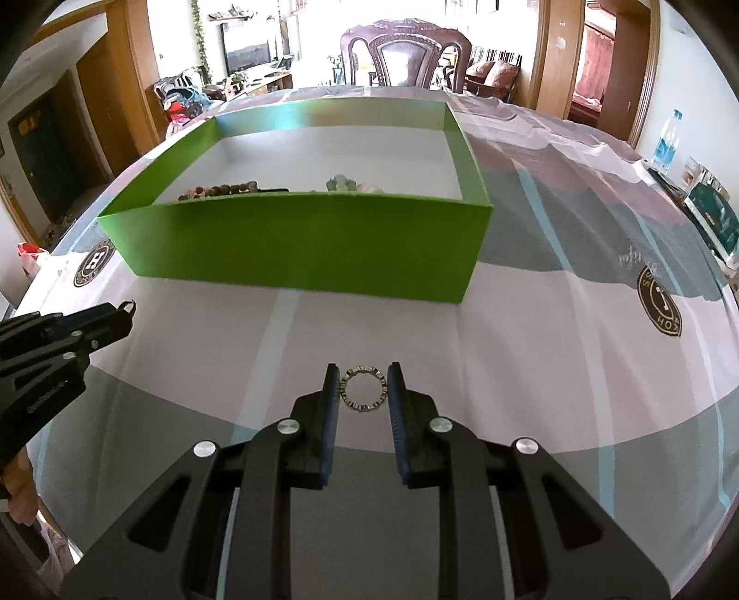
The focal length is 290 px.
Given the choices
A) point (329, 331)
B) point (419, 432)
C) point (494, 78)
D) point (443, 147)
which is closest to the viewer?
point (419, 432)

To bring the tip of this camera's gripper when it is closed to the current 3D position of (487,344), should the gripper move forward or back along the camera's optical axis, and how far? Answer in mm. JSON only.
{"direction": "forward", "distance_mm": 25}

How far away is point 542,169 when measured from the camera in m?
0.294

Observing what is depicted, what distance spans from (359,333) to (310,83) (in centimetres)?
513.9

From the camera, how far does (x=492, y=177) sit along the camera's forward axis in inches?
10.56

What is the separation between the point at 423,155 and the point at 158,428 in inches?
13.45

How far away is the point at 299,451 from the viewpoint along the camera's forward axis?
0.233ft

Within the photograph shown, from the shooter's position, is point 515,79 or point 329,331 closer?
point 329,331

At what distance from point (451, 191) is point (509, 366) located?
0.541ft

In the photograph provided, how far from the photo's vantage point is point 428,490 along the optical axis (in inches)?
4.30

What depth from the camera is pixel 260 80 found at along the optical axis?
3174 millimetres

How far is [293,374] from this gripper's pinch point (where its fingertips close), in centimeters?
4.5

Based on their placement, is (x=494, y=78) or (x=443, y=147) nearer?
(x=443, y=147)

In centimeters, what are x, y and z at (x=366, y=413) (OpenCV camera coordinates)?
(0.0, 5.7, 13.5)

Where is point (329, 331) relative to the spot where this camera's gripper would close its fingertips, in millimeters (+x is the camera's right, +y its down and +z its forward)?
(-22, -18, 35)

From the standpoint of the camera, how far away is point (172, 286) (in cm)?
19.1

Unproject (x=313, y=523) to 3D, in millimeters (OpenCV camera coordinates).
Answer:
(-24, 104, 101)

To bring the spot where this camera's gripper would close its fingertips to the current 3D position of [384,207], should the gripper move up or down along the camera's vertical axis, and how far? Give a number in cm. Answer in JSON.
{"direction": "up", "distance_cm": 7.8}

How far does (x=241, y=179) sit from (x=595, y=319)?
0.364 meters

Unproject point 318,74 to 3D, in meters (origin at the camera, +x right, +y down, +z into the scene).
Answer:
(-0.777, -3.729, 3.550)

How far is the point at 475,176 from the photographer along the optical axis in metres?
0.136

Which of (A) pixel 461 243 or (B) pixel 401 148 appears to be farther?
(B) pixel 401 148

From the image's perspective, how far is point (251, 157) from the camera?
0.307m

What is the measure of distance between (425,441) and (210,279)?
183mm

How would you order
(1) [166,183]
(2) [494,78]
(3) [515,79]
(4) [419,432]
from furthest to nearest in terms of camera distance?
(2) [494,78]
(3) [515,79]
(1) [166,183]
(4) [419,432]

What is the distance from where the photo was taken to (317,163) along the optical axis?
0.287 meters

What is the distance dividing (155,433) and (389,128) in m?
0.337
